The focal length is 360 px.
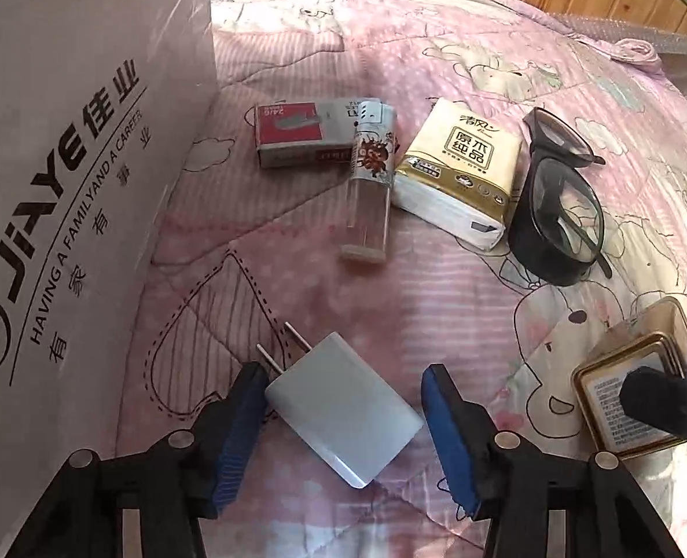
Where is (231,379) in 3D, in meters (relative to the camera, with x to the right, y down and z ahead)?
(-0.040, 0.036, 0.119)

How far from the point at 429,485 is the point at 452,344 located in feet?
0.181

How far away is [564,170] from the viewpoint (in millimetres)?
166

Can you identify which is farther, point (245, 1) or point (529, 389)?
point (245, 1)

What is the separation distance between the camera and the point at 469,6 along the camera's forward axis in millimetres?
365

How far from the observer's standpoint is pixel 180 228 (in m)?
0.149

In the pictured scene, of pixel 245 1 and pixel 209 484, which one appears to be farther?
pixel 245 1

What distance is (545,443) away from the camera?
0.115 metres

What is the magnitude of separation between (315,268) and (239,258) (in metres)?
0.032

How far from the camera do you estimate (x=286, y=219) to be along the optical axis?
155 millimetres

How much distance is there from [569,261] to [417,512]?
0.418 ft

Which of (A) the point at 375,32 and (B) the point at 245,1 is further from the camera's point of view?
(B) the point at 245,1

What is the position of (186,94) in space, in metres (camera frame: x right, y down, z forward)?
(-0.078, -0.092, 0.148)

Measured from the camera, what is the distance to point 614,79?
1.106ft

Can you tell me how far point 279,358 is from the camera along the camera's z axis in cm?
12.5

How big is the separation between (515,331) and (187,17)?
208 millimetres

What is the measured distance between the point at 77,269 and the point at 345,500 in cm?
11.1

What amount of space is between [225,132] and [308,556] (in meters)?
0.204

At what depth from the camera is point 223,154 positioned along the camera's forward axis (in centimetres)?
17.2

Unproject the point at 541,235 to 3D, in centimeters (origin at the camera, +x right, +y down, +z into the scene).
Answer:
(9.1, -2.0, 14.4)

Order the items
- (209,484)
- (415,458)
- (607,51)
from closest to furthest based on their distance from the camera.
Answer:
(209,484) → (415,458) → (607,51)

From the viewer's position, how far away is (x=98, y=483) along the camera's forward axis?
56 millimetres

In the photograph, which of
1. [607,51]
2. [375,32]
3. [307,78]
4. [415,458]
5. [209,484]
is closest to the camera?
[209,484]
